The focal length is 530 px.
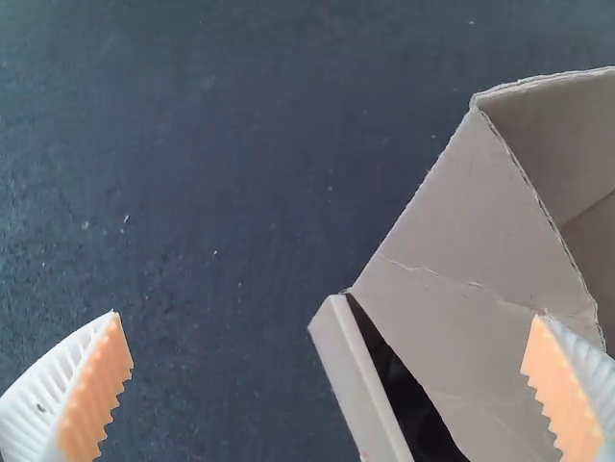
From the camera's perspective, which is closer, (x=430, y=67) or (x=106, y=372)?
(x=106, y=372)

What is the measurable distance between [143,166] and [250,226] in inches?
2.95

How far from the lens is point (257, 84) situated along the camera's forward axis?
324mm

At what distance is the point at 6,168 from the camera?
279 mm

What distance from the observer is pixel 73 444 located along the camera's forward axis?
0.09 m

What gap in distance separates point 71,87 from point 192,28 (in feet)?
0.31

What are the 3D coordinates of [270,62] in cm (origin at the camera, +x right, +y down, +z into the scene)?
(-4.0, -11.8, 33.1)

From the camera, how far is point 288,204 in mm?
302

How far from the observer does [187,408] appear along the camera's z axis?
258 mm

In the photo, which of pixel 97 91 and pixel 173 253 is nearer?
pixel 173 253

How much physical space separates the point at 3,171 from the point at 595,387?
33.4 cm

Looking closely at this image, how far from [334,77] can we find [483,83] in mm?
110

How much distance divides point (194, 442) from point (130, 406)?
39 mm

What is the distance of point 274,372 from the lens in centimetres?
27.1

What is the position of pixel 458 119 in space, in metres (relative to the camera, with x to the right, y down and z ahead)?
(0.085, -0.081, 0.340)

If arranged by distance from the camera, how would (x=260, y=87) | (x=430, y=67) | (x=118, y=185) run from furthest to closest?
(x=430, y=67) > (x=260, y=87) > (x=118, y=185)

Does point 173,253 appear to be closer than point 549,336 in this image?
No

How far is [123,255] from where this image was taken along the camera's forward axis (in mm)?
277

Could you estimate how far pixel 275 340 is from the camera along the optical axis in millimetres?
277

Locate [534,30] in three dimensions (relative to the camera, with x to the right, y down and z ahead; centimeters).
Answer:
(17.2, -17.8, 38.6)

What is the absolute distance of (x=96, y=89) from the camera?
0.31 m

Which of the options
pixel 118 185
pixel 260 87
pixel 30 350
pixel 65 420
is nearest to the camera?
pixel 65 420

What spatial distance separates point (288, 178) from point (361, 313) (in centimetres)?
12.8
